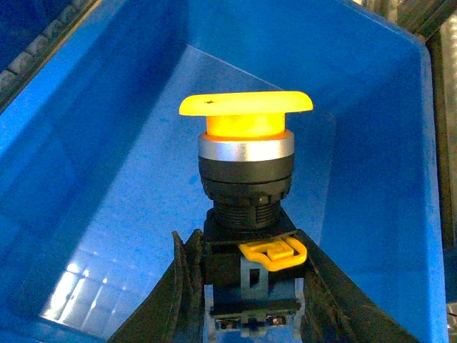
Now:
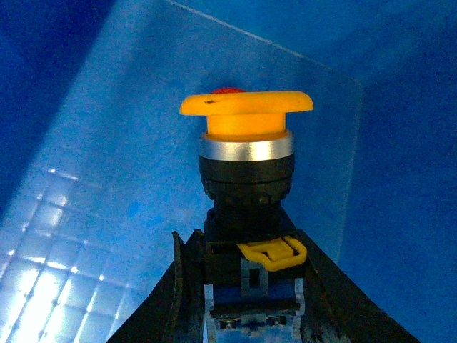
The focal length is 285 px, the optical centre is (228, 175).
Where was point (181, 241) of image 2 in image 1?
on the gripper
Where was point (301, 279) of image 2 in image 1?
on the gripper
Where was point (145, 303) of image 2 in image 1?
on the gripper
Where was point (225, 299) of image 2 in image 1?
moved
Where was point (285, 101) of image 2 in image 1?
moved
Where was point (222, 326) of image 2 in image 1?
on the gripper
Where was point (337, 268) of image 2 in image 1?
on the gripper
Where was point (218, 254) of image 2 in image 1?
on the gripper
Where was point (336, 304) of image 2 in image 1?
on the gripper
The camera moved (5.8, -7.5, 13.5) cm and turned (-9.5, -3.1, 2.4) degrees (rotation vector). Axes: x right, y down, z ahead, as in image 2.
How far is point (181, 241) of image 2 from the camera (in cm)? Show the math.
Match in image 1: it moves with the camera, so can't triangulate
Depth by eye: about 8.8 cm
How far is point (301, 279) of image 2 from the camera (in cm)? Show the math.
Match in image 1: it moves with the camera, so can't triangulate
Depth by eye: about 8.4 cm
